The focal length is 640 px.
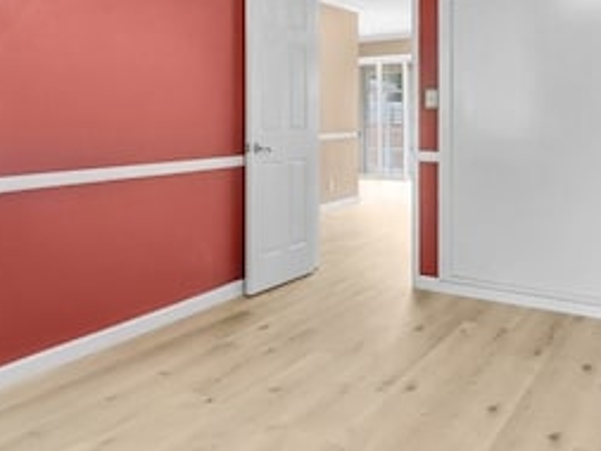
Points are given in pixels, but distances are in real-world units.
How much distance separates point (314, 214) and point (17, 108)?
96.1 inches

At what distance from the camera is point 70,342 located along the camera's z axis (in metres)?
3.06

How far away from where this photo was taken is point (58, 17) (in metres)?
2.79

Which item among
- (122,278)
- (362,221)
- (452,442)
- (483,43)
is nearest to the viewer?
(452,442)

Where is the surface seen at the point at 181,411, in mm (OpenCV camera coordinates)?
(-473, 703, 2616)

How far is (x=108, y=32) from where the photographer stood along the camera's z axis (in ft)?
10.1

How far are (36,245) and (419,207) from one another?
2472 mm

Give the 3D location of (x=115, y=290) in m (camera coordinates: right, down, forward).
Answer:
(-0.95, 0.31, 3.29)

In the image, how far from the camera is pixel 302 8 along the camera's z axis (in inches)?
171

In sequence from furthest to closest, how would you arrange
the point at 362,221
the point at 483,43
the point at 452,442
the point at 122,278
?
the point at 362,221 → the point at 483,43 → the point at 122,278 → the point at 452,442

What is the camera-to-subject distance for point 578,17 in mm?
3638

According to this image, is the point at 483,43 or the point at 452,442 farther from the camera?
the point at 483,43

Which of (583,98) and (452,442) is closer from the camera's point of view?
(452,442)

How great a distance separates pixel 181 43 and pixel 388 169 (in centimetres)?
742

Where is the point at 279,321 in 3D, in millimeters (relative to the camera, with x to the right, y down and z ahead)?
(-134, 507, 3708)

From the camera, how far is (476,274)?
420 centimetres

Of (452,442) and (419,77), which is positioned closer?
(452,442)

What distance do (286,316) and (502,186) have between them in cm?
153

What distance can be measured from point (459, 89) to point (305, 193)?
1259 millimetres

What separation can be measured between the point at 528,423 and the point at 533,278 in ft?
5.15

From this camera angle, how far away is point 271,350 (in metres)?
3.28

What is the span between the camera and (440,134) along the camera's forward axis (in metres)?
4.16

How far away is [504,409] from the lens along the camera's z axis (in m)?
2.72
